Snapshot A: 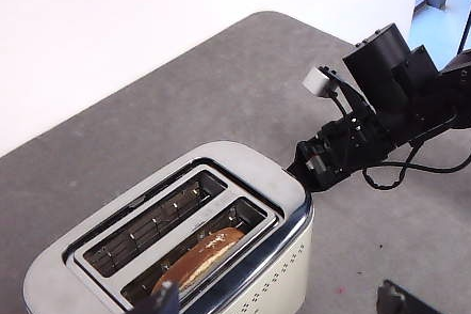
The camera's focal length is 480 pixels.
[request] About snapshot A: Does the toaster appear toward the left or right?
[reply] left
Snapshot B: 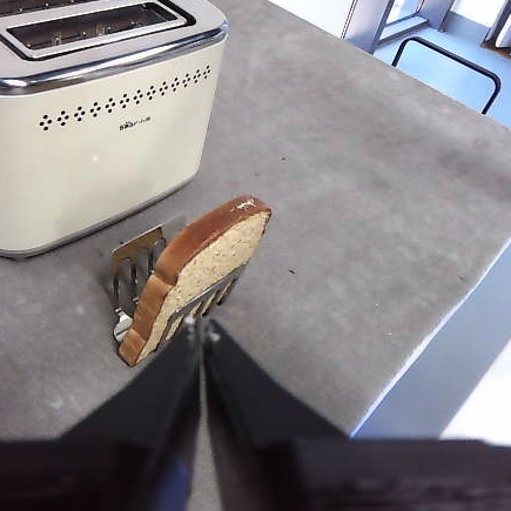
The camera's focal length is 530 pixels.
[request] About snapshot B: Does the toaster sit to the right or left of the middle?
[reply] left
